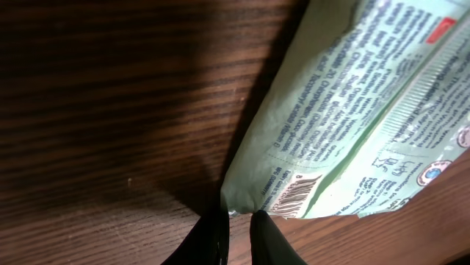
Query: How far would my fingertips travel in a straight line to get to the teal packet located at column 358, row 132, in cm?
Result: 5.6 cm
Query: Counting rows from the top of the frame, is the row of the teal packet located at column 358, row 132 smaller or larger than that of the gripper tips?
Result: smaller
